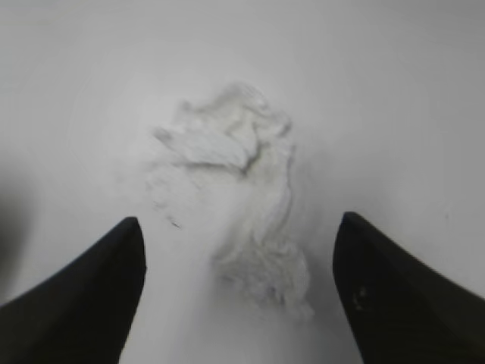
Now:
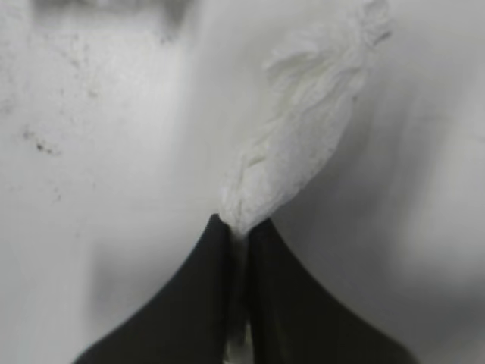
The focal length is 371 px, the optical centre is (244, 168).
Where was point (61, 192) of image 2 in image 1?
[182, 244]
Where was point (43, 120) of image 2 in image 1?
[181, 209]
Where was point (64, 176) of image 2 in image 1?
[185, 236]
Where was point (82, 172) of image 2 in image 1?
[193, 234]
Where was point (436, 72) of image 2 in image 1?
[359, 198]
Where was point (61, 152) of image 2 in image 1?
[185, 224]
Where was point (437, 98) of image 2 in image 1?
[360, 209]
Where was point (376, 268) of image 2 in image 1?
[336, 295]
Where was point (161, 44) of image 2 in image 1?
[238, 179]
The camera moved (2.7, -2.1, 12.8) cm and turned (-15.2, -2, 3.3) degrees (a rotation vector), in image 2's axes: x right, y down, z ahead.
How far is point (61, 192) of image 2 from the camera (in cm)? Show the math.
Same point in image 1: (182, 244)
Lens distortion: small
With the camera's turn undone = (182, 244) rotated by (15.2, 2, -3.3) degrees = (198, 147)
Disparity in x = 198 - 61 = 137 px
Pixels from centre = 198 - 244 = -46 px
Depth = (focal length * move right - pixels from centre * move ahead) / disparity = (371 * 2.7 - (-46) * 12.8) / 137 = (1001.7 - (-588.8)) / 137 = 1590.5 / 137 = 11.6 cm
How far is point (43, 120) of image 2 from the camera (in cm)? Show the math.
Same point in image 1: (181, 209)
Lens distortion: small
With the camera's turn undone = (181, 209) rotated by (15.2, 2, -3.3) degrees = (194, 113)
Disparity in x = 194 - 43 = 151 px
Pixels from centre = 194 - 244 = -50 px
Depth = (focal length * move right - pixels from centre * move ahead) / disparity = (371 * 2.7 - (-50) * 12.8) / 151 = (1001.7 - (-640)) / 151 = 1641.7 / 151 = 10.9 cm
